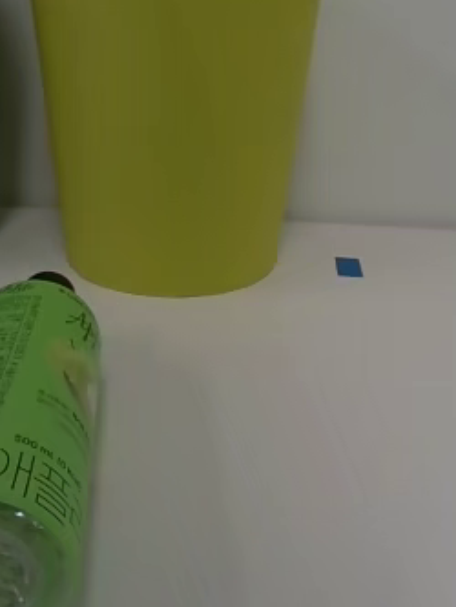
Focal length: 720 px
Tell me the distance from the viewpoint to the green bottle at (10, 456). I need it in inches. Return JSON.
Answer:
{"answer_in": 9}
In this picture, how far from the camera is the light green bin at (172, 110)? I need it in inches. Return JSON.
Answer:
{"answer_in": 17}
What depth does the camera see pixel (263, 544) at? I need it in inches. Return JSON.
Answer:
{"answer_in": 11}
Pick the farther one: pixel (13, 505) or pixel (137, 81). Return JSON.
Answer:
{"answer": "pixel (137, 81)"}
Which is farther out, pixel (33, 72) or pixel (256, 390)? Return JSON.
Answer:
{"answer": "pixel (33, 72)"}
Checking: how far is pixel (188, 62) from my camera right now? I need it in inches. Return JSON.
Answer:
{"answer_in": 16}
how far apart the light green bin at (172, 110) and the green bottle at (10, 456)
I need it in inches. Return JSON.
Answer:
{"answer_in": 10}
How far are pixel (33, 72) and pixel (137, 81) from each other? I need it in inches. Return JSON.
Answer:
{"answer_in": 9}
